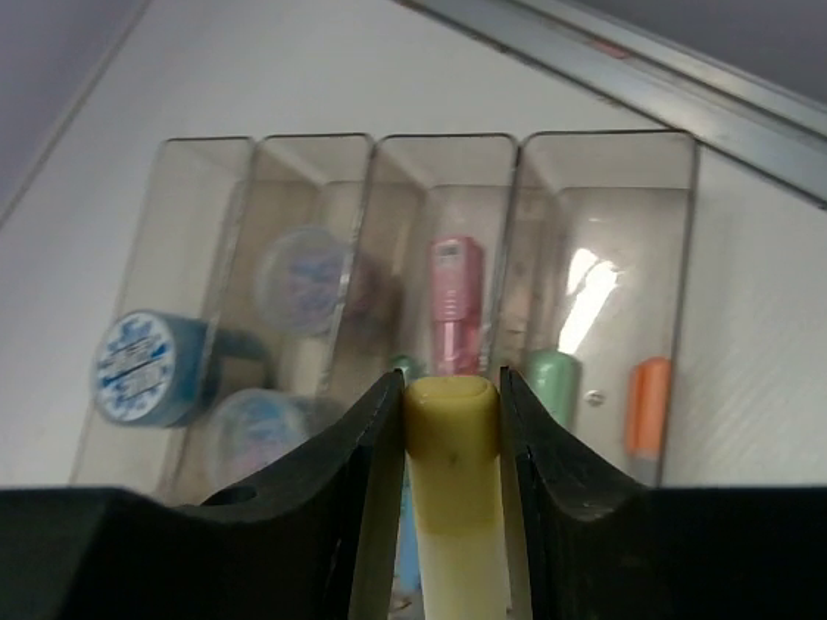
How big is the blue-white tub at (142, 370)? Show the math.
Physical size ≈ 5.9 cm
Edge pixels: (139, 425), (161, 314)
Size in pixels = √((161 - 139)² + (425 - 314)²) = 113 px
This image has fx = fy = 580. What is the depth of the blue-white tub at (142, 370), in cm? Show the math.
Distance from the camera = focal length · physical size / size in pixels = 580 · 5.9 / 113 = 30.3 cm
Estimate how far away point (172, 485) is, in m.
0.302
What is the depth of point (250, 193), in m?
0.328
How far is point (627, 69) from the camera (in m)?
0.327
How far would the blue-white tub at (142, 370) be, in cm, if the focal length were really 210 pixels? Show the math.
Distance from the camera = focal length · physical size / size in pixels = 210 · 5.9 / 113 = 11.0 cm
